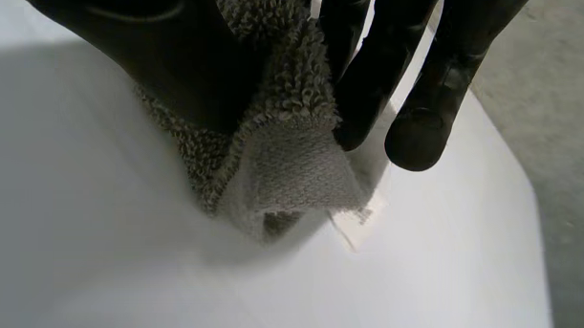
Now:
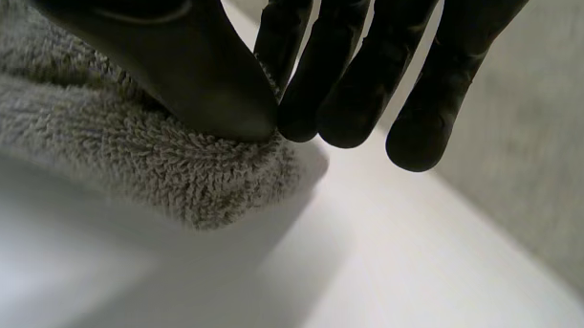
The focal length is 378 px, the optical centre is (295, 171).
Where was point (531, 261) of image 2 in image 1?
[496, 134]
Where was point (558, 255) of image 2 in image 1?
[523, 134]
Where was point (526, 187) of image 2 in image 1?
[517, 58]
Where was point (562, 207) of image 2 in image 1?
[545, 85]
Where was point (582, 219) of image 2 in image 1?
[560, 100]
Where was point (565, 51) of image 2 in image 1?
out of view
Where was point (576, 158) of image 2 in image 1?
[581, 31]
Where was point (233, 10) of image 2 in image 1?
out of view
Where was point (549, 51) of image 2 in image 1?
out of view
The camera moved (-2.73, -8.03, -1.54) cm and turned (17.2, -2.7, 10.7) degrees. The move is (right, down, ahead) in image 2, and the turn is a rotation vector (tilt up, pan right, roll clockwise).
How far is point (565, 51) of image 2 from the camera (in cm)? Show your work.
In image 1: out of view, so can't triangulate
Depth by eye ≈ 49.4 cm
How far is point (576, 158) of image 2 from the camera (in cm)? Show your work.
In image 1: (581, 31)
Lens distortion: small
Without the rotation = (581, 31) rotated by (-17.2, 2.7, -10.7) degrees = (565, 98)
Shift in y = 98 - 158 = -60 px
Pixels from centre = 98 - 171 = -73 px
Depth = (focal length × move down - pixels from centre × move ahead) / shift = (378 × (-8.03) - (-73) × (-1.54)) / (-60) = (-3035.34 - 112.42) / (-60) = -3147.76 / (-60) = 52.5 cm
